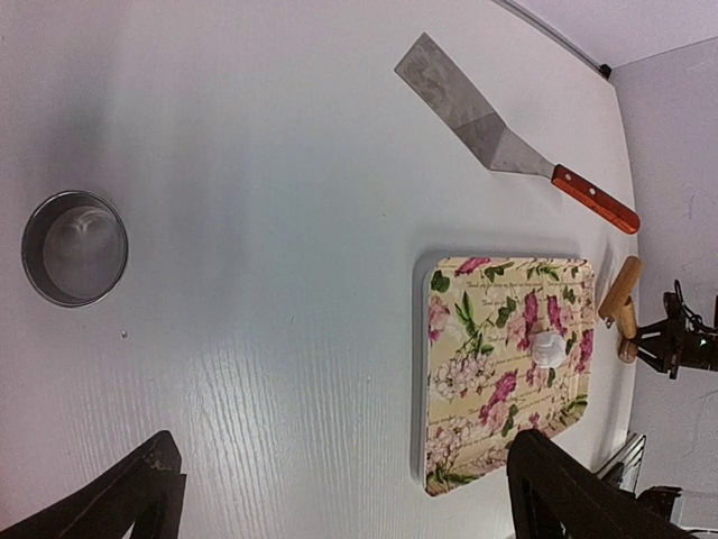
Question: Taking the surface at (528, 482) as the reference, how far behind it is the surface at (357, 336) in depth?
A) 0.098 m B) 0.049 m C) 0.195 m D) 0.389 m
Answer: C

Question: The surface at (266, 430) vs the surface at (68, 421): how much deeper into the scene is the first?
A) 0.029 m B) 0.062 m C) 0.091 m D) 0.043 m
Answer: B

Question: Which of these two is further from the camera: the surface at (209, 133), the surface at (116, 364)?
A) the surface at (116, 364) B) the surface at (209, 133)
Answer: B

